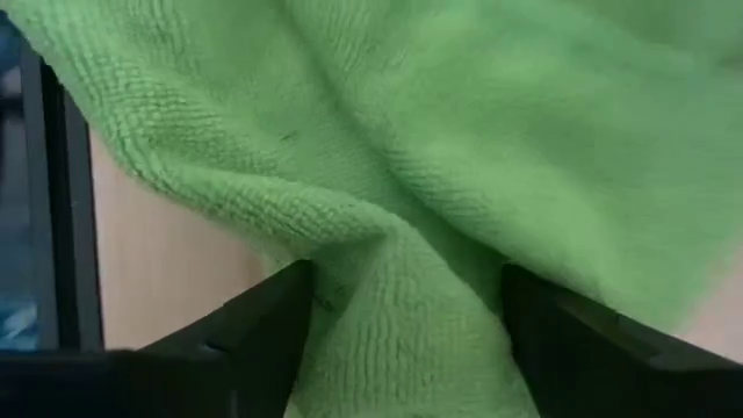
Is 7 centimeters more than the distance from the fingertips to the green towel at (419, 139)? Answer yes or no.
yes
